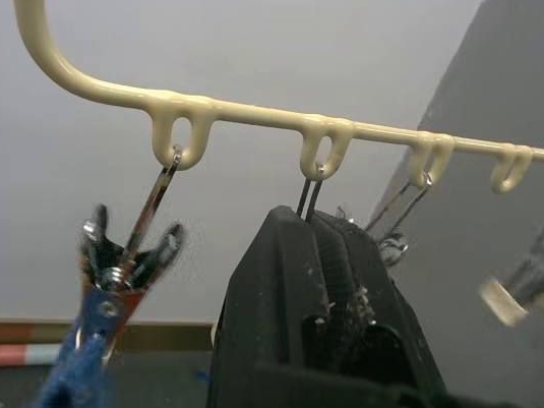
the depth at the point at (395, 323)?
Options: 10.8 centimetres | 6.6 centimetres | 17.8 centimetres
6.6 centimetres
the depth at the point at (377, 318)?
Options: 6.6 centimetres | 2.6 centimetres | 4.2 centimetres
6.6 centimetres
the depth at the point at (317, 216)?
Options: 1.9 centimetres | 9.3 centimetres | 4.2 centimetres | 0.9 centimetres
9.3 centimetres
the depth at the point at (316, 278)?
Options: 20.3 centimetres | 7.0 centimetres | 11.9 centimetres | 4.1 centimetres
7.0 centimetres
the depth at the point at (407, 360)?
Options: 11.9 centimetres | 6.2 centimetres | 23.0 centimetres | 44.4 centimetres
6.2 centimetres
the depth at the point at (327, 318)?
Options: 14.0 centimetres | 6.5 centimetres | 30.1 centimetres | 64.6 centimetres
6.5 centimetres
